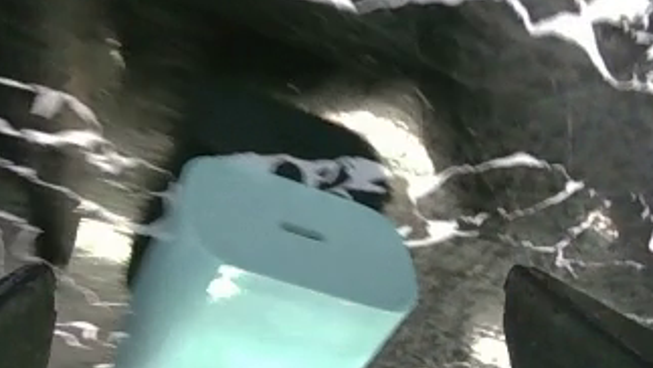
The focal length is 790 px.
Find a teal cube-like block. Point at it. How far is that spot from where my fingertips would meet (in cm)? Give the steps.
Where the fingertips would meet: pixel (277, 287), depth ≈ 14.9 cm
Teal cube-like block: pixel (271, 288), depth ≈ 12.4 cm
Ahead = object depth - fingertip depth = 12.4 - 14.9 = -2.5 cm
Right of the fingertips ≈ -0.1 cm
Down from the fingertips ≈ -0.3 cm
Total distance = √(ahead² + right² + down²) = √((-2.5)² + (-0.1)² + (-0.3)²) = 2.5 cm
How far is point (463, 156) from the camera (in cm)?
14.5
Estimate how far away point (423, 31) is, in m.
0.129
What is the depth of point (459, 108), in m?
0.138
